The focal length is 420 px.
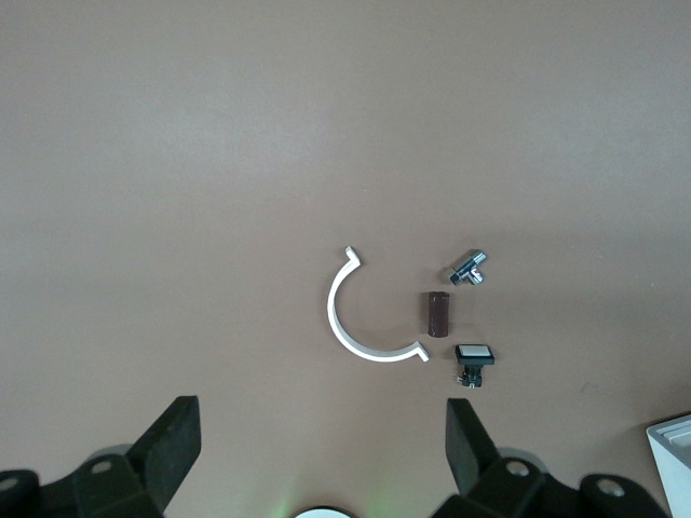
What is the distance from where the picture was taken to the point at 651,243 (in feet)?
1.884

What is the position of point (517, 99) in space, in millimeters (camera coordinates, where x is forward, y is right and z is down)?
(548, 222, -216)

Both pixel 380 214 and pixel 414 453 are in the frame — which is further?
pixel 414 453

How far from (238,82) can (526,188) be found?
420 mm

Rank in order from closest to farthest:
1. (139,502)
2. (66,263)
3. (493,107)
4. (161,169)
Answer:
(139,502) → (493,107) → (161,169) → (66,263)

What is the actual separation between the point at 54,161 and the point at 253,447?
534 millimetres

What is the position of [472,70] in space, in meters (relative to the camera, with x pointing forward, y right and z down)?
(0.545, 0.162, -0.253)

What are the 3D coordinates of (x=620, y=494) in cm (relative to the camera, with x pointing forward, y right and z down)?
(9.2, 6.0, 5.1)

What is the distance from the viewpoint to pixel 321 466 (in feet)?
2.236

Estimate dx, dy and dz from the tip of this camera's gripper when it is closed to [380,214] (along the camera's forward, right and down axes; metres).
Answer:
(0.427, 0.055, -0.132)

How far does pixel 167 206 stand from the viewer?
0.610 meters

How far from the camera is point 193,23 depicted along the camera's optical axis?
0.557m

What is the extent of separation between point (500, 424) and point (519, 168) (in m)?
0.387

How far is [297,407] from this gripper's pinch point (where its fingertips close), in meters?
0.530

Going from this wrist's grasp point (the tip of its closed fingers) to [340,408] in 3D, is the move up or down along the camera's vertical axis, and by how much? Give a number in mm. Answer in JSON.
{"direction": "down", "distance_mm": 166}

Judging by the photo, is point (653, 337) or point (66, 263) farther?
point (66, 263)

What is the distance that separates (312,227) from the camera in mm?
602

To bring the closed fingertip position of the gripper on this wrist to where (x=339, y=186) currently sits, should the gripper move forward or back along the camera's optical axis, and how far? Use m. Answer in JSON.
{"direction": "forward", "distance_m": 0.423}

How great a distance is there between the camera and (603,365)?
24.19 inches

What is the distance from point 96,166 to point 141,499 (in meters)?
0.639

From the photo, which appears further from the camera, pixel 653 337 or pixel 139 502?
pixel 653 337

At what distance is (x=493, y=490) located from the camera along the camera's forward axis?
97 mm

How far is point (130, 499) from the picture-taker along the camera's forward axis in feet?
0.296

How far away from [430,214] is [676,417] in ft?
1.588

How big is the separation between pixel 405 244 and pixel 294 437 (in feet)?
1.181

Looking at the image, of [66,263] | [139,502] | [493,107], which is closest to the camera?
[139,502]

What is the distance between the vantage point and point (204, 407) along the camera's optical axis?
674 mm
